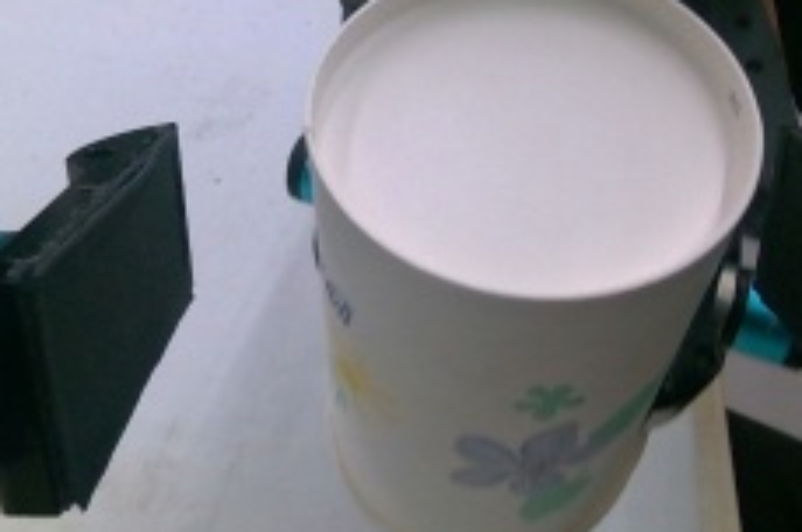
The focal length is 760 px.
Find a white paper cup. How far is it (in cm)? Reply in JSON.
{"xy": [537, 120], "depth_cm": 9.6}
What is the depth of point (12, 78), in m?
0.372
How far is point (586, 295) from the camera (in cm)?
8.0
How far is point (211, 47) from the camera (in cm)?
40.3
